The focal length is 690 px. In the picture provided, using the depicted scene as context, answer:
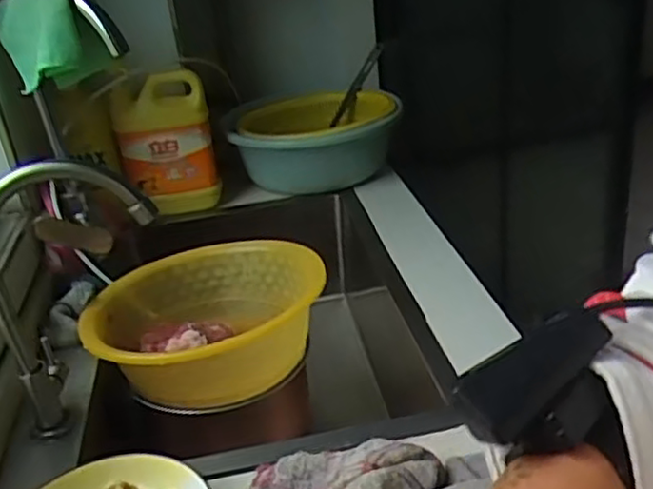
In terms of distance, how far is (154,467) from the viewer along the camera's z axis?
58.1cm

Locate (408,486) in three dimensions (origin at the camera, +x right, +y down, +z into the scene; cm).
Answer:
(6.3, 18.6, 53.3)

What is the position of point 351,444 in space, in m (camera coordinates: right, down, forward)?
(0.022, 0.178, 0.618)

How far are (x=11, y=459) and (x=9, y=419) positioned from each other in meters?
0.036

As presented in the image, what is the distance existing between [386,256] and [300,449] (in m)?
0.561

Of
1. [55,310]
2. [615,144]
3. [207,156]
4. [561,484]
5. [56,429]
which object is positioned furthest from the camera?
[615,144]

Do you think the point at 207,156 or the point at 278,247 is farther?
the point at 207,156

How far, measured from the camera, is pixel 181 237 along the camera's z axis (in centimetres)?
106.7

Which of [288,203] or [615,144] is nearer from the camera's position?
[288,203]

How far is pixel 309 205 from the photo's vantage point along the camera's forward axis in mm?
1131

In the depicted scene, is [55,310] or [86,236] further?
[86,236]

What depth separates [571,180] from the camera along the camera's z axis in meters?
1.852

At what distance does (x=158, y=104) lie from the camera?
3.239 feet

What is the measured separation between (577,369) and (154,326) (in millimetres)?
677

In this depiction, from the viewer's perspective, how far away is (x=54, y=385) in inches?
27.04

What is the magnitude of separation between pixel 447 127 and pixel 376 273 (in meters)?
0.646

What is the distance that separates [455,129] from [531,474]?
145.8 centimetres

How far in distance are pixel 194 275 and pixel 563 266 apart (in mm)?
1328

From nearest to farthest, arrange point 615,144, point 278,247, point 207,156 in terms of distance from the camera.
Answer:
point 278,247 < point 207,156 < point 615,144

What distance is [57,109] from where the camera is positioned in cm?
94.1

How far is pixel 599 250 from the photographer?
1.971 meters

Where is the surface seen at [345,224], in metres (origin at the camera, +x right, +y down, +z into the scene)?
(0.029, -0.032, 1.092)

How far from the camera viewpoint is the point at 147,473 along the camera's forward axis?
0.580 meters
